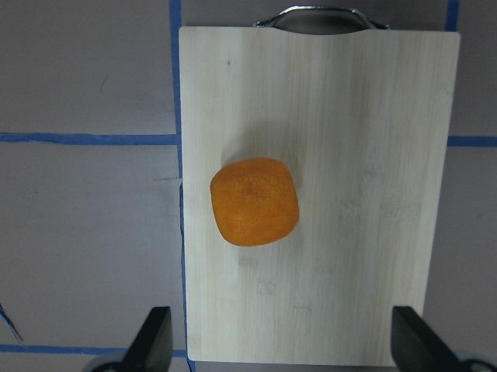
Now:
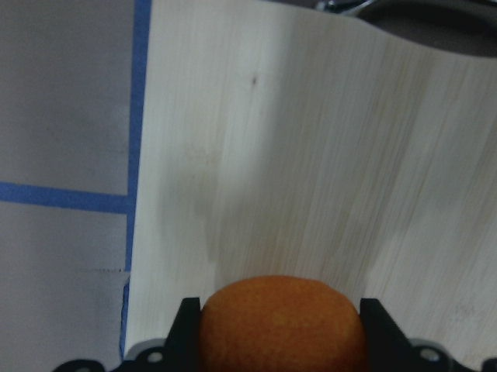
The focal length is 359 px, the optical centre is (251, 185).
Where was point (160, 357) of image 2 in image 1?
on the gripper
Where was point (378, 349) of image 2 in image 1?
on the gripper
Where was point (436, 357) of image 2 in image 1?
on the gripper
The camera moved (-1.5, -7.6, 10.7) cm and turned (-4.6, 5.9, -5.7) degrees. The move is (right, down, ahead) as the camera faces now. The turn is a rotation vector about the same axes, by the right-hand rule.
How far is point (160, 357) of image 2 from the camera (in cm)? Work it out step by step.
In image 1: it moves with the camera, so can't triangulate
Depth by eye ≈ 10.7 cm
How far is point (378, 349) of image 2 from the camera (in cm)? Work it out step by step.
In image 1: it moves with the camera, so can't triangulate
Depth by eye ≈ 12.6 cm
